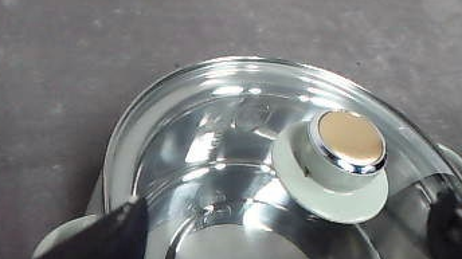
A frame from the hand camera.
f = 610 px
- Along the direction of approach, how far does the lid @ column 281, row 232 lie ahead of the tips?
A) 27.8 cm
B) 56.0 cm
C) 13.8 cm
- A) 27.8 cm
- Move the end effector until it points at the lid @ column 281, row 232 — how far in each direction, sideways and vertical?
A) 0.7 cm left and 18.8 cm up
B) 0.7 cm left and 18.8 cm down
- B) 0.7 cm left and 18.8 cm down
